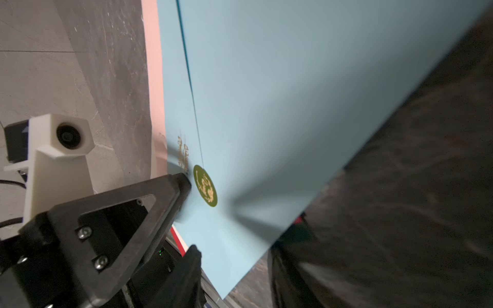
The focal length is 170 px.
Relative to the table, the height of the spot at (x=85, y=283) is 3.2 inches.
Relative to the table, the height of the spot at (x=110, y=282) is 2.8 inches.
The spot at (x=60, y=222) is 3.2 inches above the table.
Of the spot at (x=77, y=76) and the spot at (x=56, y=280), the spot at (x=56, y=280) is higher.
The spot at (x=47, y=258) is 3.7 inches above the table.
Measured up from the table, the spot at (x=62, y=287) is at 3.6 inches.
